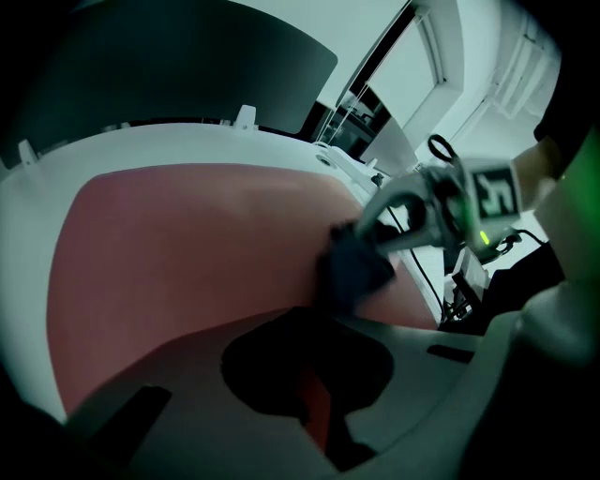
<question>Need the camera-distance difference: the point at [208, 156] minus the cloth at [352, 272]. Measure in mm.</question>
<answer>Approximately 33 mm</answer>
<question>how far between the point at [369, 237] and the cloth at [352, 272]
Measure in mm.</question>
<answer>Approximately 46 mm</answer>
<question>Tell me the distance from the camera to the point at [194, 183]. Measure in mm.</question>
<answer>Approximately 130 mm</answer>
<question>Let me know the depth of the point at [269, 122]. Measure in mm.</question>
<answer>Approximately 282 mm</answer>
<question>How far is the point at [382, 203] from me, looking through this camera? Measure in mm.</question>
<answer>Approximately 141 mm</answer>
